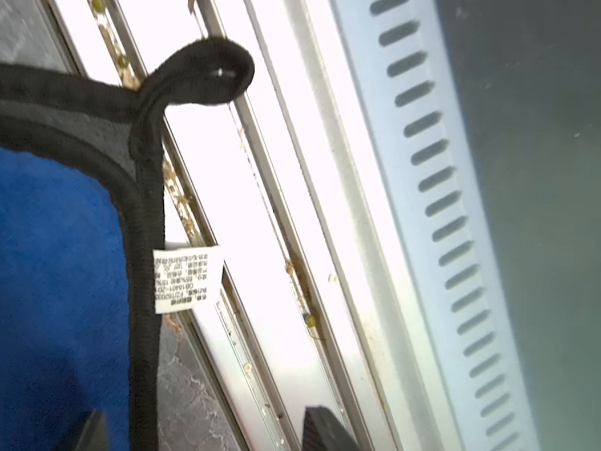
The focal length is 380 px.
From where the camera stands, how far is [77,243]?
11.3cm

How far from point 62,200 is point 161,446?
0.098 meters

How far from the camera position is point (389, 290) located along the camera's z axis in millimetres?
174

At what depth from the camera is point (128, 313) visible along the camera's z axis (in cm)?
12.5

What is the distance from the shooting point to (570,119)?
198mm

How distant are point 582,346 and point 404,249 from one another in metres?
0.116

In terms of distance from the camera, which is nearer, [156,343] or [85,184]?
[85,184]

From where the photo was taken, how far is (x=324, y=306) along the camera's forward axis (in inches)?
6.47

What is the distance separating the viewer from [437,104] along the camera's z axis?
16.7 cm

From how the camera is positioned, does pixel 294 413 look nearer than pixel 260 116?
No

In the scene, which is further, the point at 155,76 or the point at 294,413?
the point at 294,413

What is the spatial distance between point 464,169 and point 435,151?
0.053 feet

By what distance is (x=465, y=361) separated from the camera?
0.199m

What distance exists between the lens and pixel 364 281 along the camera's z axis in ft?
0.553

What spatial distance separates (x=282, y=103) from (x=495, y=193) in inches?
4.03

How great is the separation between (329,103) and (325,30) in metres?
0.024

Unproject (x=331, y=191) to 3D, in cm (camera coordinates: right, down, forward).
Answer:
(1.0, -1.3, 15.5)

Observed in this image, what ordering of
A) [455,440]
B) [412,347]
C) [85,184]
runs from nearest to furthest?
[85,184]
[412,347]
[455,440]

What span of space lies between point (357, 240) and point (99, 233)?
99mm

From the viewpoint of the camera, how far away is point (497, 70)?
177 mm

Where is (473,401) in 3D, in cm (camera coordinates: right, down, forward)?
(7.5, 7.5, 20.6)

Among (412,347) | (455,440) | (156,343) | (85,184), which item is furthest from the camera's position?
(455,440)

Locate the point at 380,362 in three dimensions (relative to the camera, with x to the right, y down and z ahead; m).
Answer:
(0.031, 0.054, 0.179)
